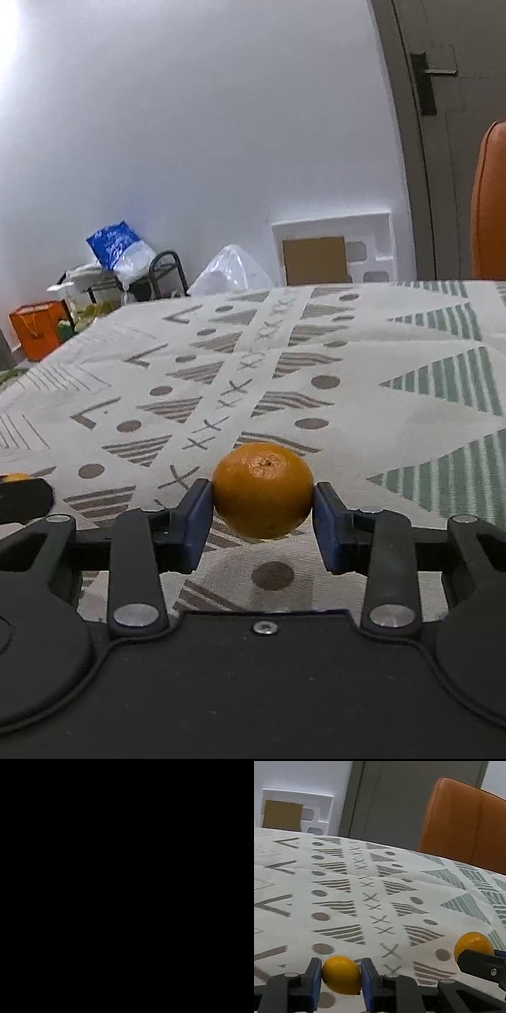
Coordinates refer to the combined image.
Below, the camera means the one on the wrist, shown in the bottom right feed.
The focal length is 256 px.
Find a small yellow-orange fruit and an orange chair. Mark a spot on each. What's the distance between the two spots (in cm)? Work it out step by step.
Small yellow-orange fruit: at (341, 972), depth ≈ 13.0 cm
Orange chair: at (475, 829), depth ≈ 70.3 cm
Difference in the image plane ≈ 49.9 cm
Depth difference = 70.3 − 13.0 = 57.3 cm
Total distance = √(difference in the image plane² + depth difference²) = √(49.9² + 57.3²) = 76.0 cm
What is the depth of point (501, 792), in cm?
123.4
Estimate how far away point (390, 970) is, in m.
0.22
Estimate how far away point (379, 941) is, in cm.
24.0
